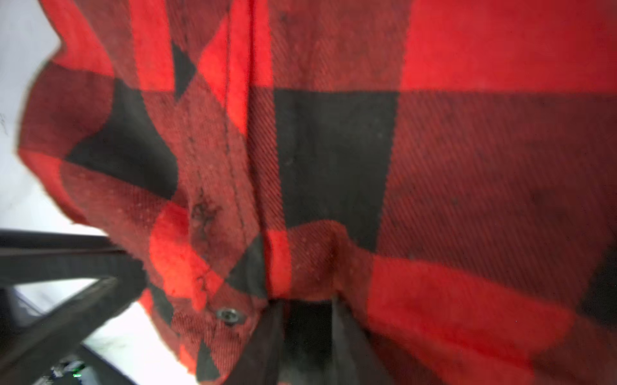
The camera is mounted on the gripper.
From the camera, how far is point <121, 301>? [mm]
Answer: 100
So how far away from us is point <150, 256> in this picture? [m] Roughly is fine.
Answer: 0.09
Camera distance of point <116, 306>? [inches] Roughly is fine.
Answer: 4
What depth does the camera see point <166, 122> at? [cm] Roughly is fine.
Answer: 8
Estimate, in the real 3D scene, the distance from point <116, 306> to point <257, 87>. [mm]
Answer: 112
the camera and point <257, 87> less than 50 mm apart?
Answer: Nope.
